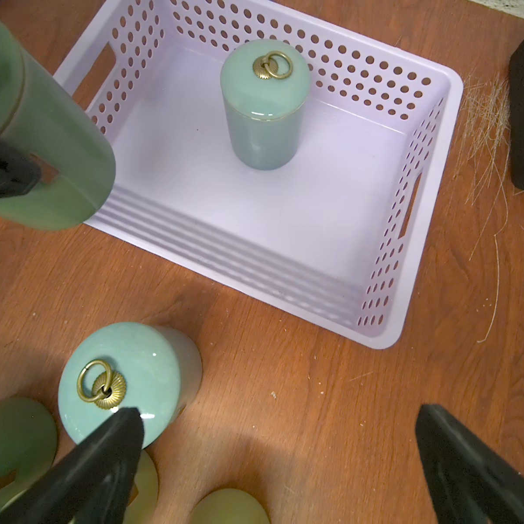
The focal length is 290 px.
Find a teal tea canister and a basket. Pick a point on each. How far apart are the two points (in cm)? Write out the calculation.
Teal tea canister: pixel (264, 77), depth: about 24.6 cm
Basket: pixel (308, 233), depth: about 31.4 cm
Offset across the image: about 12.4 cm
Depth offset = 31.4 - 24.6 = 6.8 cm
Distance = sqrt(offset across the image^2 + depth offset^2) = sqrt(12.4^2 + 6.8^2) = 14.1 cm
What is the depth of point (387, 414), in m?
0.279
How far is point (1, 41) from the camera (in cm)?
12.6
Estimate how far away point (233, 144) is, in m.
0.316
